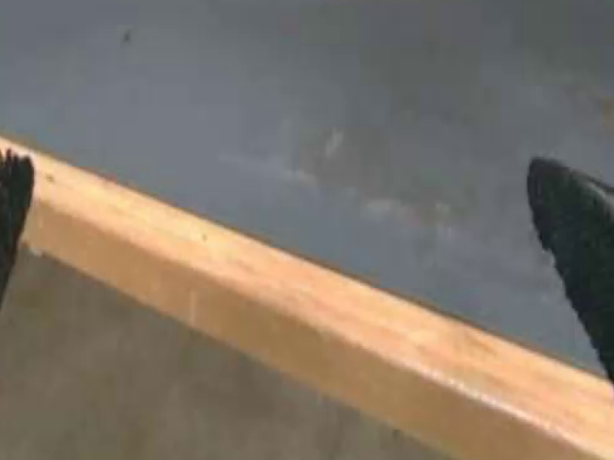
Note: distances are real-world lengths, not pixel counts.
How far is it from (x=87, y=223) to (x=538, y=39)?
0.735 ft

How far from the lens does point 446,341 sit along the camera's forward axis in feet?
0.623

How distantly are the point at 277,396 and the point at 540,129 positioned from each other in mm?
909

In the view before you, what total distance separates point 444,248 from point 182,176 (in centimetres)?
9.7

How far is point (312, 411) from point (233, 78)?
0.883 meters

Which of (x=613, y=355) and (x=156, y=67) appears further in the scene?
(x=156, y=67)

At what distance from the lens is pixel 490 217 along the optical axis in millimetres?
224

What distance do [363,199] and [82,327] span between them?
1068 millimetres

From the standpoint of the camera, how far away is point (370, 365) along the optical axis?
0.189m

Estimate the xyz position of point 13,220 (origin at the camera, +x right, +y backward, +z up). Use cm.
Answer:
(-5.3, -10.6, 0.1)

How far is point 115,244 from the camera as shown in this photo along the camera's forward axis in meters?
0.214

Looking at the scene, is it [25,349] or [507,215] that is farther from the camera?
[25,349]

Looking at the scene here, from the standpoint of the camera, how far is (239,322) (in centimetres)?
20.4

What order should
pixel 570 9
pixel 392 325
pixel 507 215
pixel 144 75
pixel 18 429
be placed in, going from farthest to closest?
1. pixel 18 429
2. pixel 570 9
3. pixel 144 75
4. pixel 507 215
5. pixel 392 325

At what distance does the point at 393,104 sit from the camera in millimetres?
267

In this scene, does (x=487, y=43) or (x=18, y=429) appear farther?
(x=18, y=429)

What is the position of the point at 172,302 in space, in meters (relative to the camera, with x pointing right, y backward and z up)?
(-0.048, -0.214, -0.019)

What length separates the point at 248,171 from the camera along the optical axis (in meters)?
0.234

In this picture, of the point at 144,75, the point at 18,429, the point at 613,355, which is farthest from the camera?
the point at 18,429

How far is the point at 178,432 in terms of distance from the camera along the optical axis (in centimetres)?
105.7

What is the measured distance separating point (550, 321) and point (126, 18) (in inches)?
8.98

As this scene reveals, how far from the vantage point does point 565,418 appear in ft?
0.579

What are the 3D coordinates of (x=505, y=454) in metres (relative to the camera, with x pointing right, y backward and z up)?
(0.055, -0.183, -0.047)
